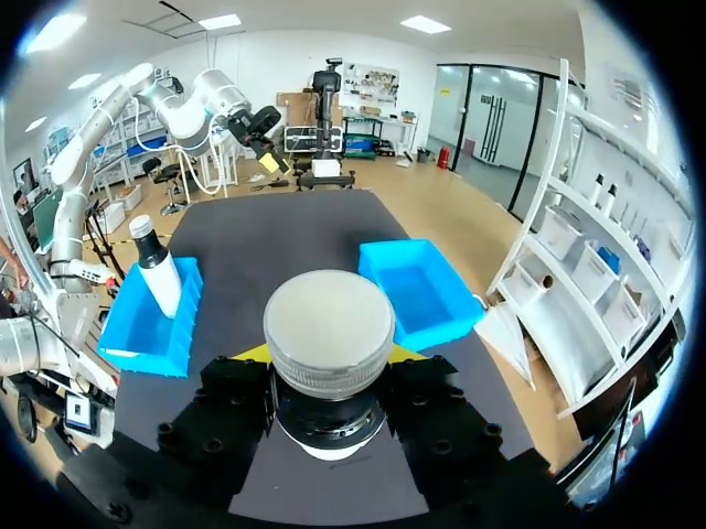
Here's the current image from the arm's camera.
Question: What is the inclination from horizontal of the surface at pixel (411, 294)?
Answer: 2°

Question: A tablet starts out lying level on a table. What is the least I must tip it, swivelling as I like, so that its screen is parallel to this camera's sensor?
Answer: 49°

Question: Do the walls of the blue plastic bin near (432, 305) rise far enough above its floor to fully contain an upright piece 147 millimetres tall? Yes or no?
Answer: No

